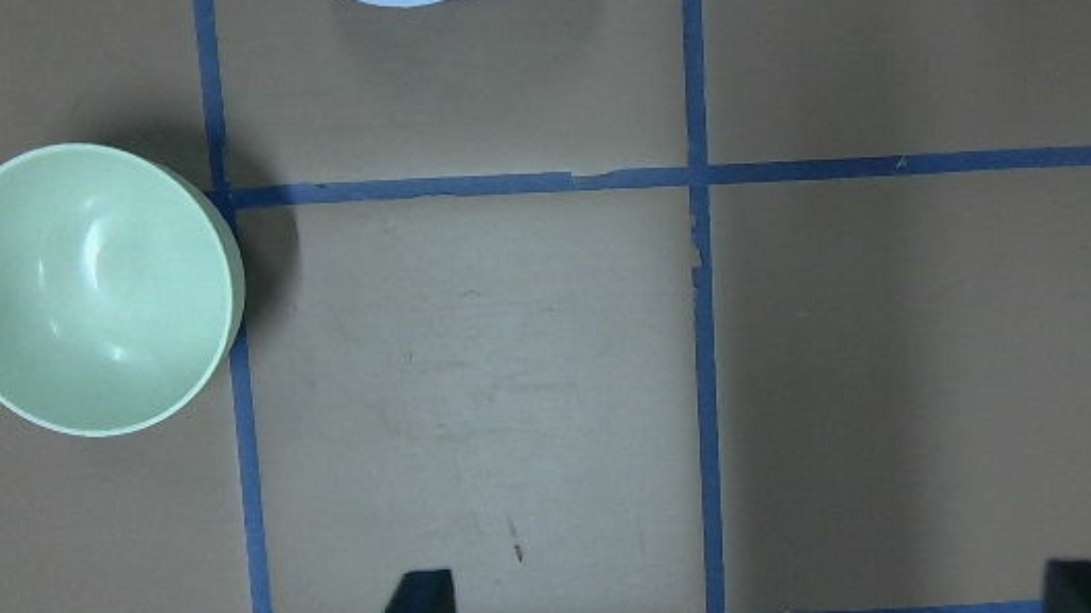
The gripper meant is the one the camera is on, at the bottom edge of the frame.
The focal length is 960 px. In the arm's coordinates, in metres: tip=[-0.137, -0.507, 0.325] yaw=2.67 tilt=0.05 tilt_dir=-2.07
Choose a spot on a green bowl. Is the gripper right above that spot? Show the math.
Green bowl: at (121, 274)
Spot straight below the gripper: (696, 312)
Offset right in the picture ≈ -0.291 m
Offset up in the picture ≈ 0.025 m
Picture right, in the arm's axes = (cos(yaw), sin(yaw)) = (cos(2.67), sin(2.67)) = (-0.891, 0.454)
Picture up, in the arm's axes = (-sin(yaw), cos(yaw)) = (-0.454, -0.891)
Move = offset right × picture right + offset up × picture up = -0.291 × (-0.891, 0.454) + 0.025 × (-0.454, -0.891) = (0.248, -0.154) m
Target = tip + move = (-0.137, -0.507) + (0.248, -0.154) = (0.111, -0.661) m
Distance to move = √(0.248² + (-0.154)²) = 0.292 m
Lined up (within 0.02 m)? 0.292 ≥ 0.02, so no
